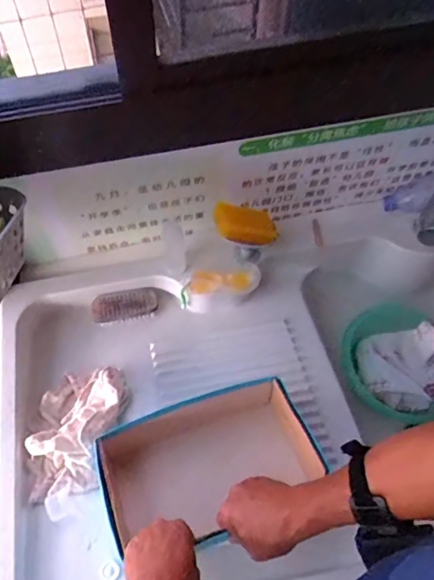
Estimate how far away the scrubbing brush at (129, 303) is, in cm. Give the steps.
Edge pixels: (91, 310), (158, 300)
Actual size across the line of sight ≈ 12.9 cm
Apparent size = √((158 - 91)² + (310 - 300)²) = 68 px
Focal length ≈ 470 px
Depth = focal length · actual size / apparent size = 470 · 12.9 / 68 = 89.2 cm
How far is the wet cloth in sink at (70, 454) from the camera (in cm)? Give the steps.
Edge pixels: (107, 367), (51, 520)
Actual size across the line of sight ≈ 25.4 cm
Apparent size = √((107 - 51)² + (520 - 367)²) = 163 px
Depth = focal length · actual size / apparent size = 470 · 25.4 / 163 = 73.2 cm
